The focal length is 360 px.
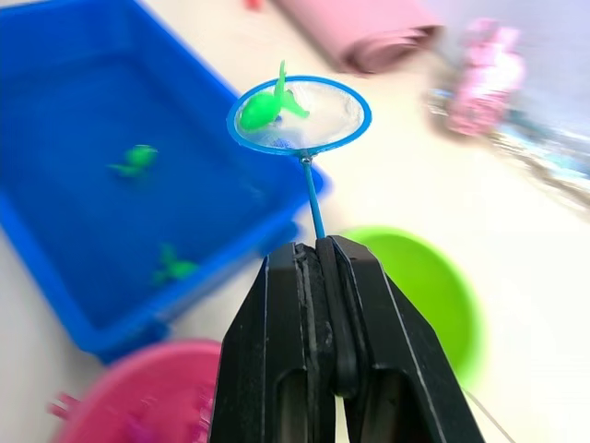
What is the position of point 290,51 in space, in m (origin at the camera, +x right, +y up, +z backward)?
(-0.003, 0.213, -0.464)

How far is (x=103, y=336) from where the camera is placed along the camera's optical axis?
0.184m

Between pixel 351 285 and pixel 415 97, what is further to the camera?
pixel 415 97

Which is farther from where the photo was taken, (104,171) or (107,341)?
(104,171)

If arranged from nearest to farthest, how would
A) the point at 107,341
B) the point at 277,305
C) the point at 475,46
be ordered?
the point at 277,305 → the point at 107,341 → the point at 475,46

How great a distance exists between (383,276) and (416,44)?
0.494 m

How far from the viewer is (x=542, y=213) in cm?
39.1

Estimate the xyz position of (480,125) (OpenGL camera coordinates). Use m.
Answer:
(0.220, 0.108, -0.420)

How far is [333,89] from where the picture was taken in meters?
0.205

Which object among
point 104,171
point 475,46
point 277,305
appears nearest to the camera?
point 277,305

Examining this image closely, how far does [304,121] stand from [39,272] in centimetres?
16.5

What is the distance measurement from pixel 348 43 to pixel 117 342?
1.296 feet

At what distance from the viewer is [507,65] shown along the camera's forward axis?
0.419 metres

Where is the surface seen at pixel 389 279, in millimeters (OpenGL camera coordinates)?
(19, -12, -70)

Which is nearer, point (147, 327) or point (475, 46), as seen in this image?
point (147, 327)

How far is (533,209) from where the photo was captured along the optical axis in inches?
15.43

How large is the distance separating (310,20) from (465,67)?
20.7 cm

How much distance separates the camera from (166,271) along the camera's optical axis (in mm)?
263

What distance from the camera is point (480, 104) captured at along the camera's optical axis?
0.408m

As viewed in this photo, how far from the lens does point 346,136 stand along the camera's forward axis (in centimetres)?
21.0

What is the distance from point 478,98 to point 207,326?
37.6 cm

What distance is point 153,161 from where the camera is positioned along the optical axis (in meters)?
0.316

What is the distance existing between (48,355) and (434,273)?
26.5cm
